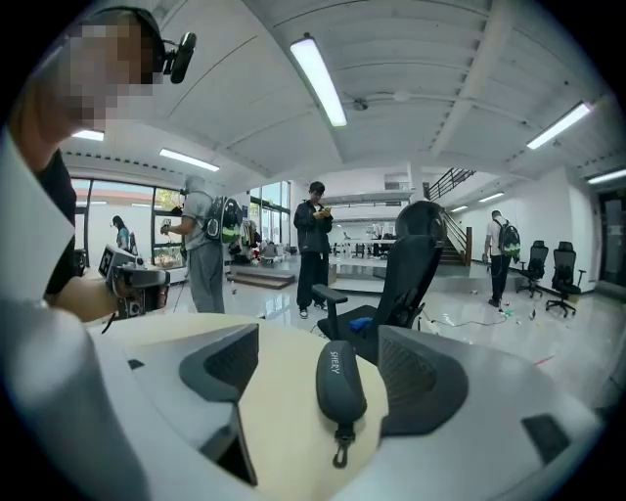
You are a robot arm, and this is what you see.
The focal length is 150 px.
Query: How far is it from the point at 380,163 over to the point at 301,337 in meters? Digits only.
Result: 3.37
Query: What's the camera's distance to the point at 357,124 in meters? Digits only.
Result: 1.87
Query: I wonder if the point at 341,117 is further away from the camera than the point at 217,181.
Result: Nope
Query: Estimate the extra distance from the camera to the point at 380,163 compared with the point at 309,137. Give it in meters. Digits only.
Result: 0.42
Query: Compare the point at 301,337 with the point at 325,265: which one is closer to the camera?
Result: point at 301,337
